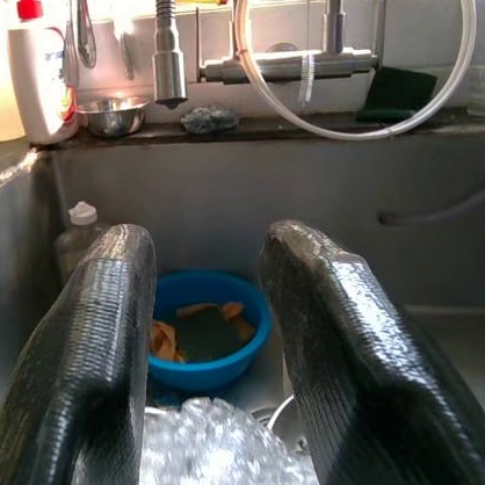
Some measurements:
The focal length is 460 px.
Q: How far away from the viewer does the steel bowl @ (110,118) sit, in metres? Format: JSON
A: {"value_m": 0.528}
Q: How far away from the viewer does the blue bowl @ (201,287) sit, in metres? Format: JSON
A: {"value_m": 0.561}
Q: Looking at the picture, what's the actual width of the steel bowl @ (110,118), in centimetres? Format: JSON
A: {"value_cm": 6.9}
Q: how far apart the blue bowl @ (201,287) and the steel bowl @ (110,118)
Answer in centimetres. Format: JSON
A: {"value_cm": 22.7}
